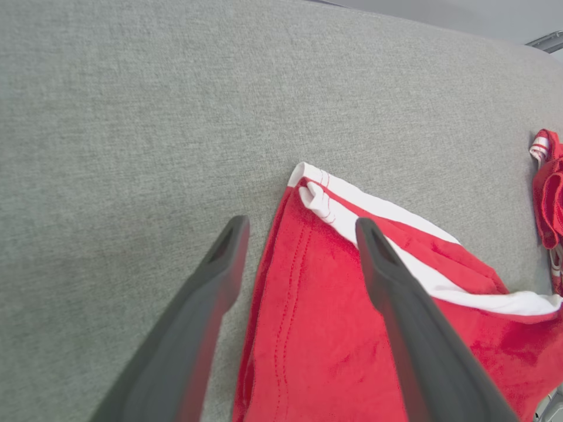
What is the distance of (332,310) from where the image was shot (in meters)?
0.178

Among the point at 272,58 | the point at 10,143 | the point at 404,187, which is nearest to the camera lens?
the point at 10,143

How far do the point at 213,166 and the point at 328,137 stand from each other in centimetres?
8.0

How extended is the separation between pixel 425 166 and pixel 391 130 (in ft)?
0.143

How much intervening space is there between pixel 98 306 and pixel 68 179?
60 mm

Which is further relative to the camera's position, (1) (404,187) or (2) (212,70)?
(1) (404,187)

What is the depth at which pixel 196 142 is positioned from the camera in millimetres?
164

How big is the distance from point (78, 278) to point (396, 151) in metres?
0.213

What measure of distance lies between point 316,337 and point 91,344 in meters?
0.113

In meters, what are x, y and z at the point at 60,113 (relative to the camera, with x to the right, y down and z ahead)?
(-0.104, -0.046, 0.142)

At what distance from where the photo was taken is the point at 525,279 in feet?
0.912

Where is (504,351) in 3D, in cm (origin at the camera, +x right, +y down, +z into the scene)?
(18.6, 11.8, 22.6)

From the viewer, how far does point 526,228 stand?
284 millimetres

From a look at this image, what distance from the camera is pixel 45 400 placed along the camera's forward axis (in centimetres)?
13.1

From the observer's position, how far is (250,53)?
18.2 cm

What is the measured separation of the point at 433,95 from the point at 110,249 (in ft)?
0.878

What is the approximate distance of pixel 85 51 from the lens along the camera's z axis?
5.86 inches

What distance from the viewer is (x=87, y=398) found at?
0.447 feet

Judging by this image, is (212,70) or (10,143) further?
(212,70)

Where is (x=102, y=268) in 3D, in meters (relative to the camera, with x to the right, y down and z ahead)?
(-0.083, 0.027, 0.143)

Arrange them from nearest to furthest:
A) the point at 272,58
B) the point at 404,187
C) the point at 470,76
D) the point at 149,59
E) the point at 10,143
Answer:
the point at 10,143 → the point at 149,59 → the point at 272,58 → the point at 404,187 → the point at 470,76

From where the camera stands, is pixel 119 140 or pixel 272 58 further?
pixel 272 58

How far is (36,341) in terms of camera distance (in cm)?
13.1
